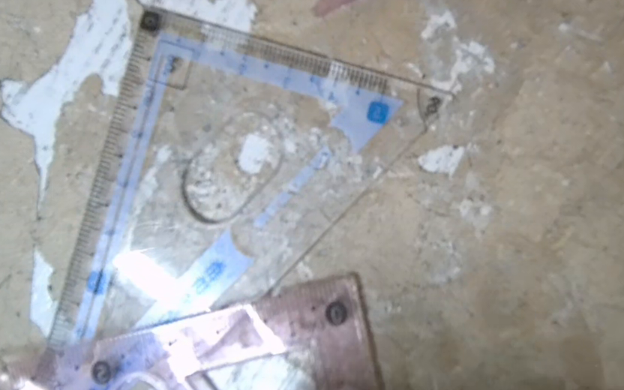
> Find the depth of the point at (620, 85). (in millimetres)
89
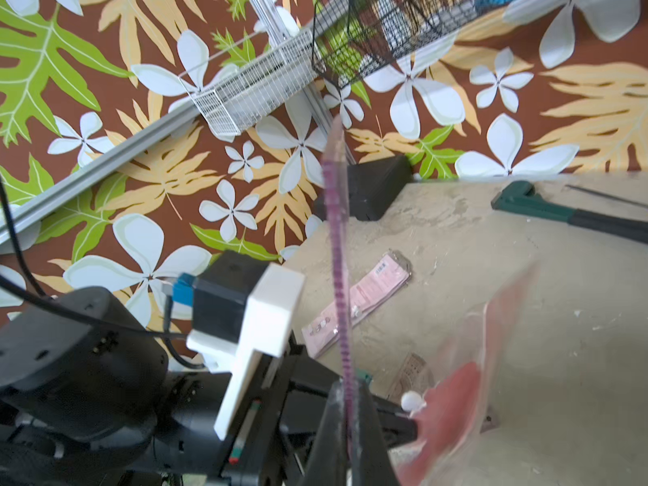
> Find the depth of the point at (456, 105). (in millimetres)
520
